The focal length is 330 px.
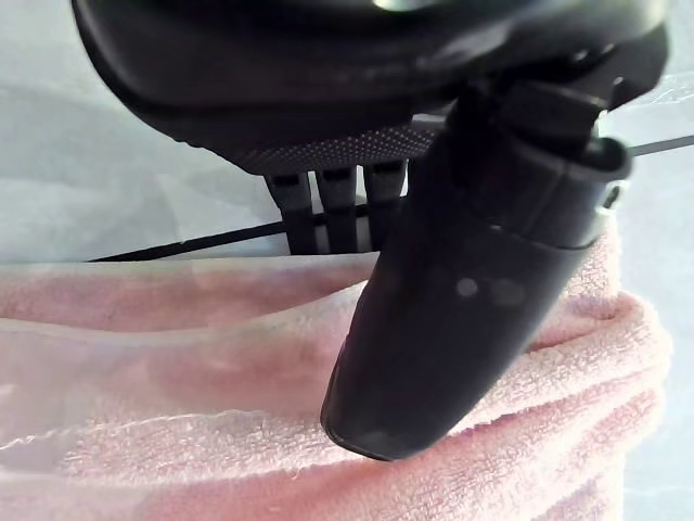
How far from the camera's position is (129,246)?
181 mm

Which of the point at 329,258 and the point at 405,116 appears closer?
the point at 405,116

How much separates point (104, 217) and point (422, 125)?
195mm

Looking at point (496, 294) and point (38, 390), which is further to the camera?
point (38, 390)

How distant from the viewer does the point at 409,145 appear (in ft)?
0.234

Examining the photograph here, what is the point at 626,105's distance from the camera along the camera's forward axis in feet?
0.655

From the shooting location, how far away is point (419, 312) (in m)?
0.061

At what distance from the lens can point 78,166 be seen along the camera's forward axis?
0.176m

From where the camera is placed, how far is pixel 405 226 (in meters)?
0.060

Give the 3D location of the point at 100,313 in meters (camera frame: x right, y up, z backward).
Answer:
(-0.112, -0.017, -0.140)

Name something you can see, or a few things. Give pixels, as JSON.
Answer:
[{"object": "cloth", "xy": [163, 433]}]

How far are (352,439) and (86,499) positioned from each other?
111 mm

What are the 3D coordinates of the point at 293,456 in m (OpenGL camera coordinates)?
(-0.023, -0.061, -0.109)

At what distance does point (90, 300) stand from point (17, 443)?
0.058 m

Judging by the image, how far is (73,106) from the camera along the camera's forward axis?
171 mm

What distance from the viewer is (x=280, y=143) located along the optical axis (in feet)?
0.204

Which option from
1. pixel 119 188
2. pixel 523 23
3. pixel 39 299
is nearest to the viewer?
pixel 523 23
